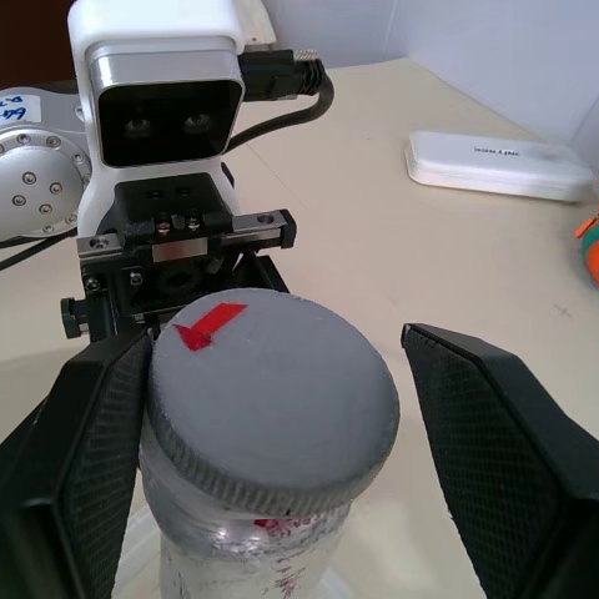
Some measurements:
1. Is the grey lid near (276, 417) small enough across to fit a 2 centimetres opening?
No.
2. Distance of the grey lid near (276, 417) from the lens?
3.2 inches.
